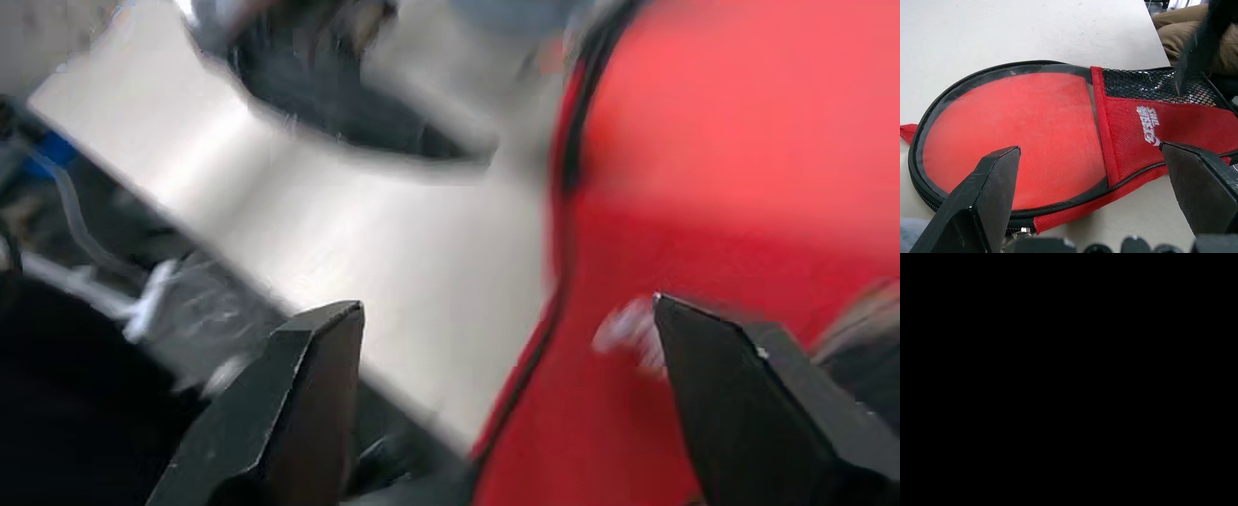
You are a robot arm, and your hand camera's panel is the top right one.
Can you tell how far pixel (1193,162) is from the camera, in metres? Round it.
It's roughly 0.08 m from the lens.
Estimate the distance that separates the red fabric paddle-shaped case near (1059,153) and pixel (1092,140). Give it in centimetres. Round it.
~3 cm
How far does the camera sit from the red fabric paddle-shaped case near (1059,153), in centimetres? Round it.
I'd estimate 15 cm.
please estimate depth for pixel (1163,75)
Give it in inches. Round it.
That's 8 in.
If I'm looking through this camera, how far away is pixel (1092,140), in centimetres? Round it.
It's roughly 16 cm from the lens.
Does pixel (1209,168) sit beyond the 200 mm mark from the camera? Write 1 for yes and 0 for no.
0
